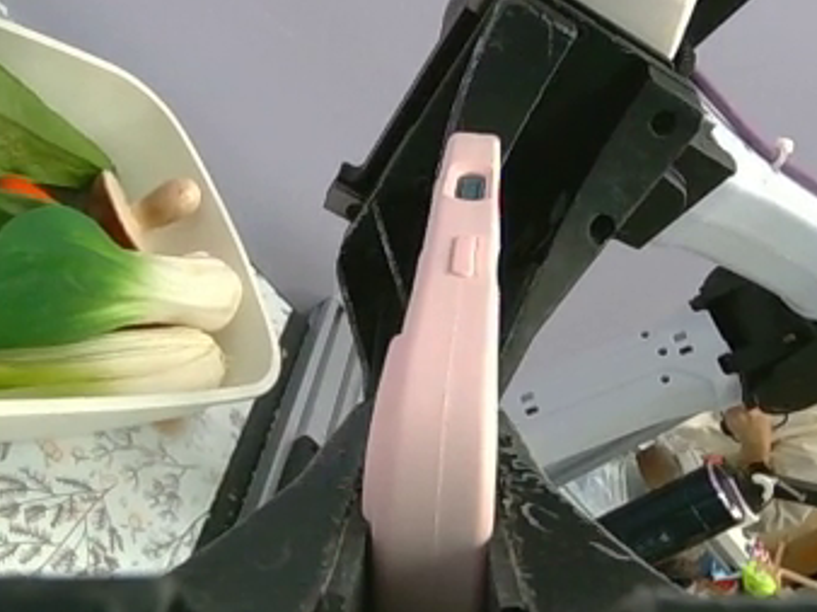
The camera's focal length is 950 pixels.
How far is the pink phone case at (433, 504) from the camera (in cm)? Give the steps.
Physical size ≈ 1.3 cm
Edge pixels: (363, 502), (493, 506)
Size in the image = √((493 - 363)² + (506 - 502)²) = 130 px
Distance = focal length × physical size / size in the image = 950 × 1.3 / 130 = 9.5 cm
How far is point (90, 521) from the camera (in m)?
0.55
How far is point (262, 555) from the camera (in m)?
0.09
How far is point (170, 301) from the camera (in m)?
0.61
